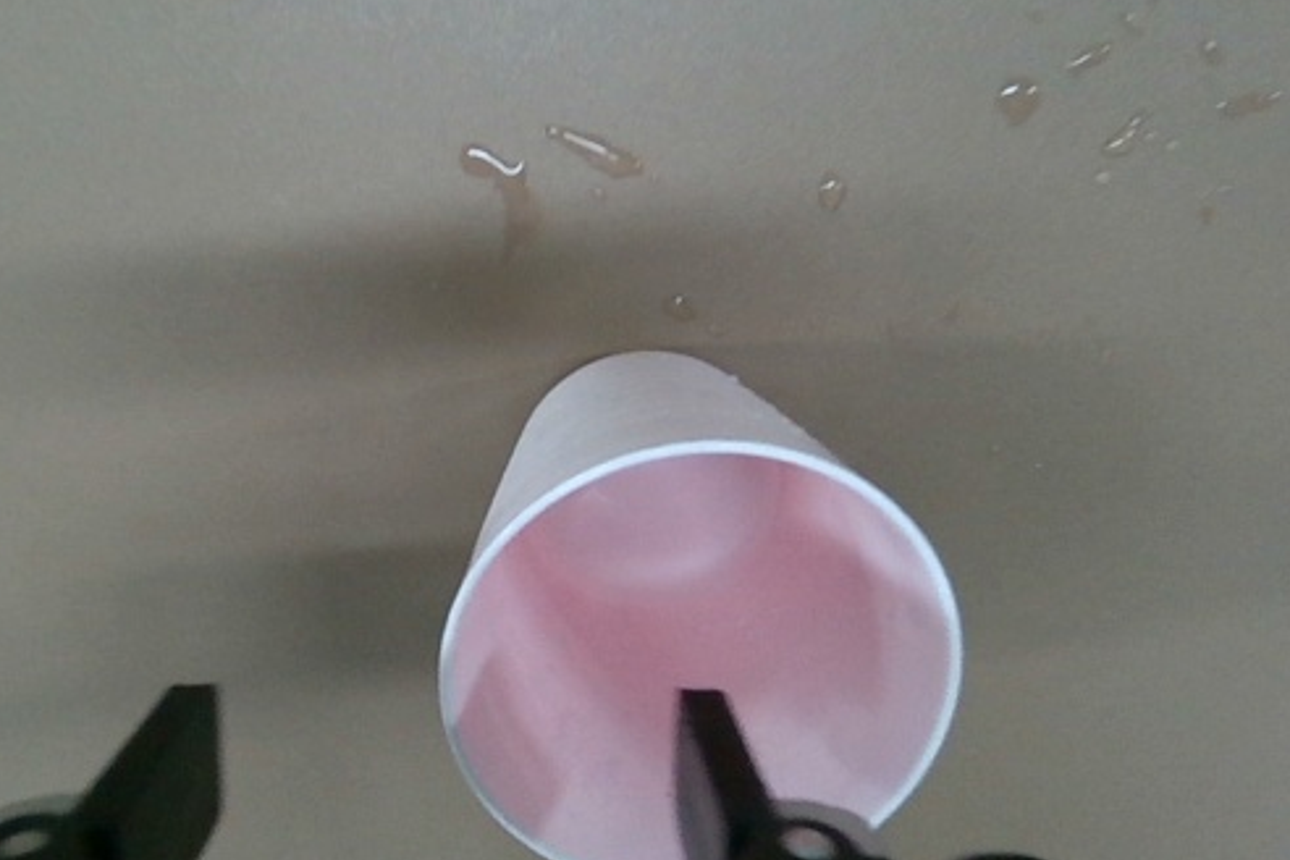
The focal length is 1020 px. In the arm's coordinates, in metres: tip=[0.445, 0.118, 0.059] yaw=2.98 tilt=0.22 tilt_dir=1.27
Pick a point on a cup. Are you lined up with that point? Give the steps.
Cup: pixel (635, 572)
Spot straight below the gripper: (448, 728)
Gap right in the picture ≈ 0.036 m
Gap up in the picture ≈ -0.009 m, after correcting for the viewing angle (in raw pixels, the point is above the landing spot)
Picture right, in the arm's axes = (cos(yaw), sin(yaw)) = (cos(2.98), sin(2.98)) = (-0.987, 0.161)
Picture up, in the arm's axes = (-sin(yaw), cos(yaw)) = (-0.161, -0.987)
Move = gap right × picture right + gap up × picture up = 0.036 × (-0.987, 0.161) + (-0.009) × (-0.161, -0.987) = (-0.034, 0.015) m
New position = tip + move = (0.445, 0.118) + (-0.034, 0.015) = (0.411, 0.133) m
Distance to move = √((-0.034)² + 0.015²) = 0.037 m
Lined up (within 0.02 m)? 0.037 ≥ 0.02, so no
